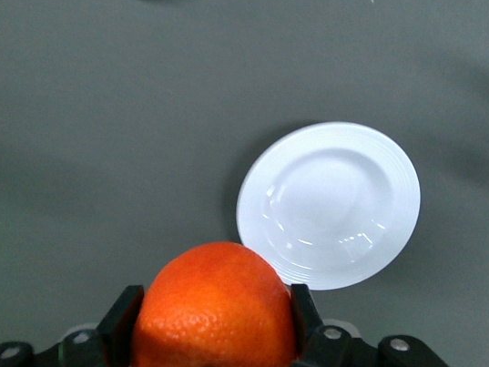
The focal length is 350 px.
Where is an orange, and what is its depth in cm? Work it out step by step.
Position in the image: (214, 331)
Edge pixels: (137, 319), (291, 319)
Size in the image = 291 - 137 = 154 px
Actual size ~ 6.0 cm
Depth = focal length * actual size / size in the image = 350 * 6.0 / 154 = 13.6 cm
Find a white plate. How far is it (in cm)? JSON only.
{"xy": [330, 198], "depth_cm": 44.6}
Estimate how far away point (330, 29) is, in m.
0.382
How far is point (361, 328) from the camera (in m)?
0.534
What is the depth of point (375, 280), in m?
0.503
